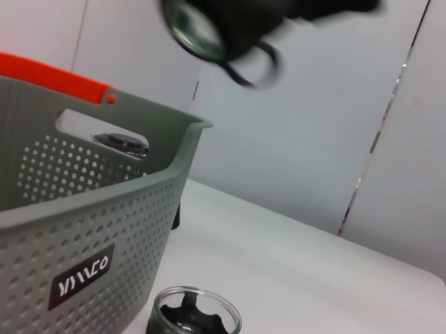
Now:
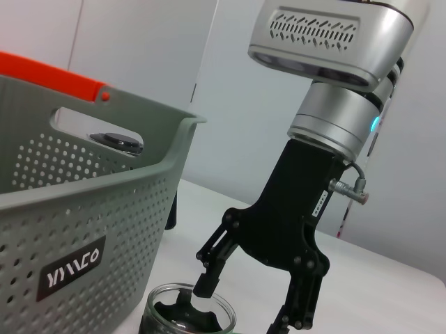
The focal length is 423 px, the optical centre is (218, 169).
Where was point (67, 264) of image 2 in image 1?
[78, 272]
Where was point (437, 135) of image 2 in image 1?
[440, 134]
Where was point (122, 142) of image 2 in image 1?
[126, 143]
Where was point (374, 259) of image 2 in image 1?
[376, 258]
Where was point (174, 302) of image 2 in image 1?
[179, 305]
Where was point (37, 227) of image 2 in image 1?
[49, 239]
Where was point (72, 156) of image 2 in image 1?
[78, 158]
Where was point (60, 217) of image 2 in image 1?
[72, 227]
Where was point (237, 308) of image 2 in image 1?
[242, 309]
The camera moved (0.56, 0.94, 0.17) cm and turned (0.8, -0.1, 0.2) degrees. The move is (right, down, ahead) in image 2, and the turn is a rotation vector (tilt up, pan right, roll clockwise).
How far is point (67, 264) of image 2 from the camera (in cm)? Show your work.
Same point in image 1: (78, 272)
Lens distortion: small
Without the rotation = (78, 272) rotated by (-0.8, 0.1, -0.2) degrees = (79, 279)
Parallax in y = 279 − 264 = 15 px
Pixels from centre = 279 − 169 = 110 px
Depth = (focal length × move down − pixels from centre × move ahead) ÷ parallax = (423 × 0.94 − 110 × 0.17) ÷ 15 = (397.62 − 18.7) ÷ 15 = 378.92 ÷ 15 = 25.3 cm
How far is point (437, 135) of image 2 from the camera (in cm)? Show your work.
Same point in image 1: (440, 134)
Lens distortion: small
Without the rotation = (440, 134) rotated by (-0.8, 0.1, -0.2) degrees = (441, 139)
Parallax in x = 441 − 437 = 4 px, too small to triangulate
Depth by eye ≈ 82.2 cm
